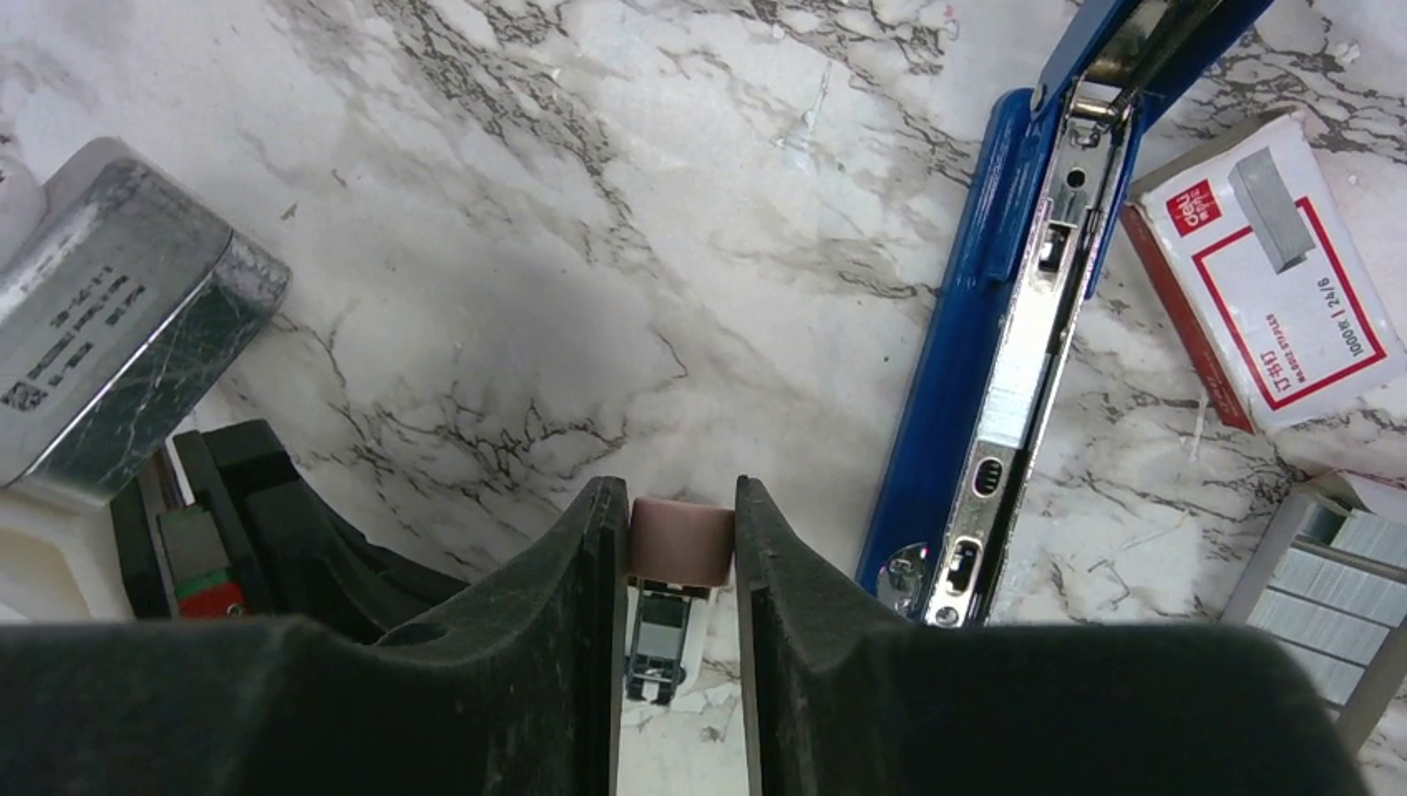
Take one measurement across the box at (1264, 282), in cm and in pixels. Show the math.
Real size ~ 7.0 cm
Opposite edges: (1197, 147), (1328, 412)
Apparent size = sqrt((1328 - 1197)**2 + (412 - 147)**2) = 296 px
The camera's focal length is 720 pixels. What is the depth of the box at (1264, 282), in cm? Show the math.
Depth = focal length * real size / apparent size = 720 * 7.0 / 296 = 17.0 cm
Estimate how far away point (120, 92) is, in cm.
21.2
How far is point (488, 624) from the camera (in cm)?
7.4
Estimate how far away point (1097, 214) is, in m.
0.16
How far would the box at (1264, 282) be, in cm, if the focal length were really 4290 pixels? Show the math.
Depth = focal length * real size / apparent size = 4290 * 7.0 / 296 = 101.5 cm
